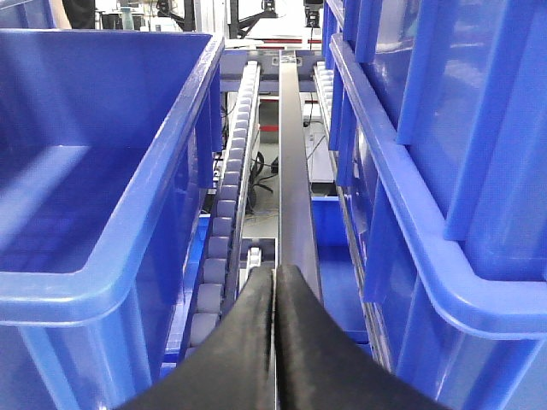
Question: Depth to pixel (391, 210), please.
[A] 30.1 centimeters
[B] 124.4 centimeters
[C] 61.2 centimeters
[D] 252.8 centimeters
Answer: A

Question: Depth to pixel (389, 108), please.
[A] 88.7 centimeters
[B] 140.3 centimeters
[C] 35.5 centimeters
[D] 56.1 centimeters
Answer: C

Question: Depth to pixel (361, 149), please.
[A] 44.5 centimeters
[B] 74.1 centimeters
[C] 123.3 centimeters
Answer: A

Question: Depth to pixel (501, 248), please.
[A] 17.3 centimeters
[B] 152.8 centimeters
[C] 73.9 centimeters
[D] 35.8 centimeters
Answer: A

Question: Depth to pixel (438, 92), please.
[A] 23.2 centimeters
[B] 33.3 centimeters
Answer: A

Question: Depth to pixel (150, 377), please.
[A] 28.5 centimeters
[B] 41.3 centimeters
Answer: A

